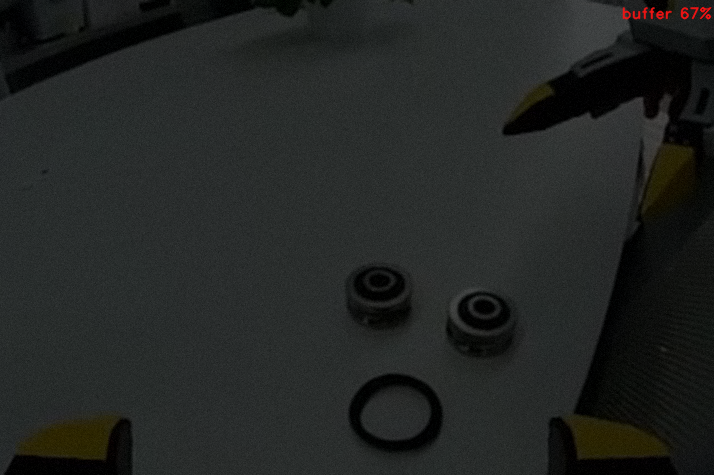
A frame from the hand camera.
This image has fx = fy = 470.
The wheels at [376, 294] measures 40 mm across.
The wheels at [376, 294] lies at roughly 277 mm from the camera.
